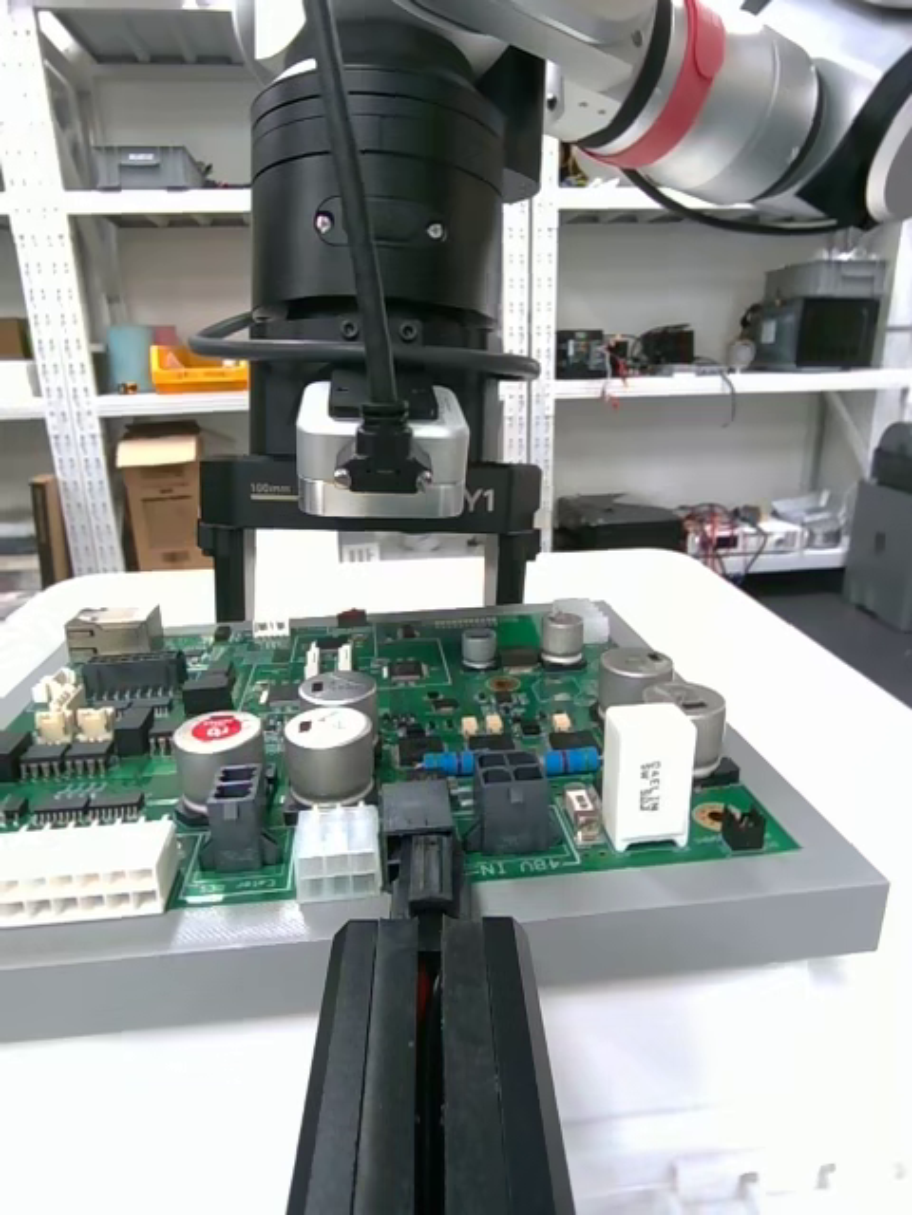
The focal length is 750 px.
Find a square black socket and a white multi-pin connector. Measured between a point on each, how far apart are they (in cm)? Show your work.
Square black socket: pixel (510, 798), depth ≈ 14.4 cm
White multi-pin connector: pixel (339, 851), depth ≈ 13.4 cm
Offset across the image ≈ 3.2 cm
Depth offset = 14.4 - 13.4 = 1.0 cm
Total distance = sqrt(offset across the image^2 + depth offset^2) = sqrt(3.2^2 + 1.0^2) = 3.4 cm
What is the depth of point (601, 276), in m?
2.65
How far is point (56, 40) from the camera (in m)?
2.08
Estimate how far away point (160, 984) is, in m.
0.12
